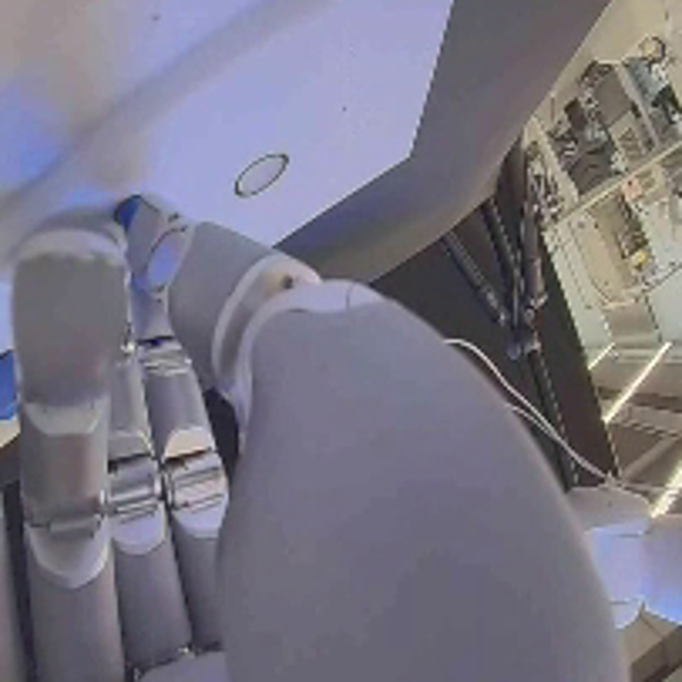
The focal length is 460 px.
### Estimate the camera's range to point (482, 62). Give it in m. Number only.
0.204

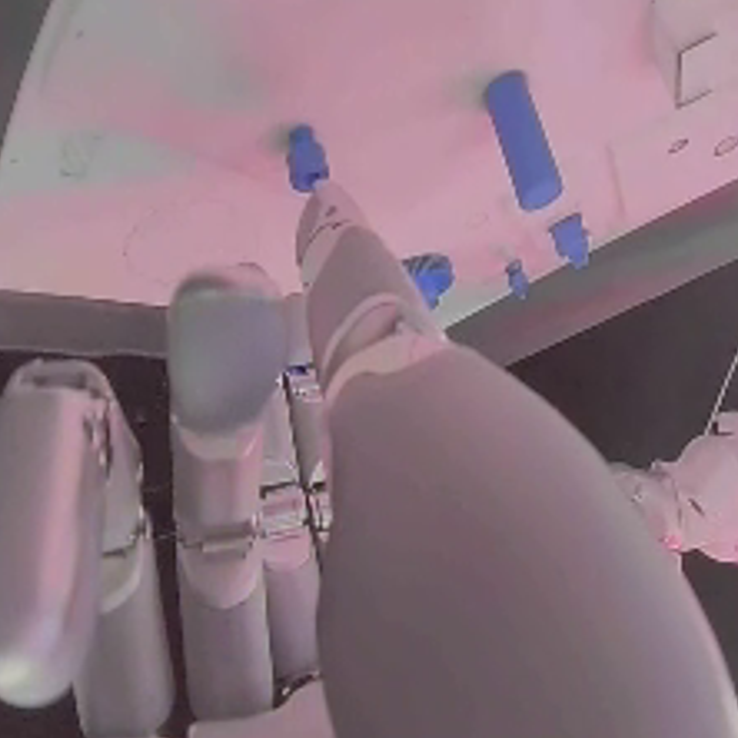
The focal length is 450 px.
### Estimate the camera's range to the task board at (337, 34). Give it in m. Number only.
0.118

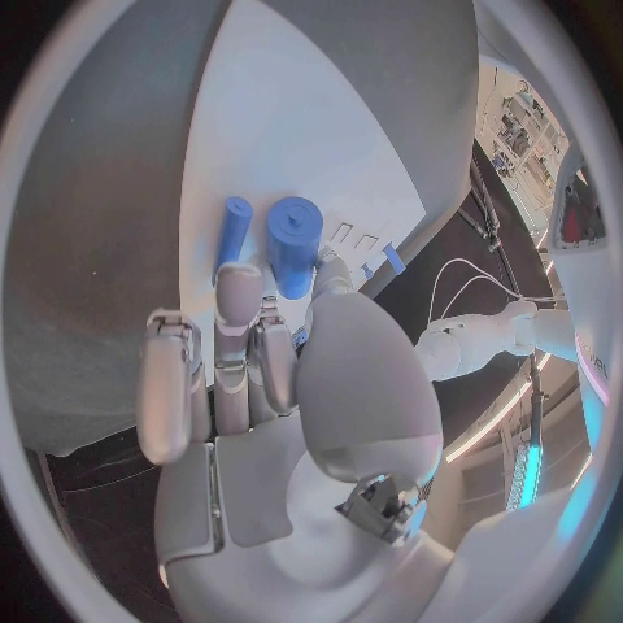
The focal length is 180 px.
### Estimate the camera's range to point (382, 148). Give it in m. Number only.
0.103

